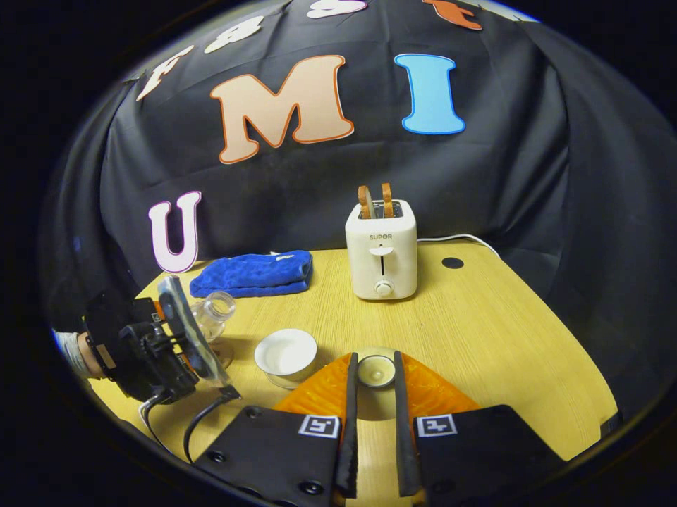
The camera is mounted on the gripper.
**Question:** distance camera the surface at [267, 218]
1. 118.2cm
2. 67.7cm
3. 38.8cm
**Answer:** 2

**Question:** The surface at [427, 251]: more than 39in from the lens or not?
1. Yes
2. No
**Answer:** 2

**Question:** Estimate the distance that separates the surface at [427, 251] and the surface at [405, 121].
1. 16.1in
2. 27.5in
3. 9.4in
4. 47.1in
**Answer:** 1

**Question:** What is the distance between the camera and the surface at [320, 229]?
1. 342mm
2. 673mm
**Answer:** 2

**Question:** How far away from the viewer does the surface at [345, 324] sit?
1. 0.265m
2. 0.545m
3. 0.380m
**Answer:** 3

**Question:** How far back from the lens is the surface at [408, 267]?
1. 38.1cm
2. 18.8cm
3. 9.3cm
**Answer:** 1

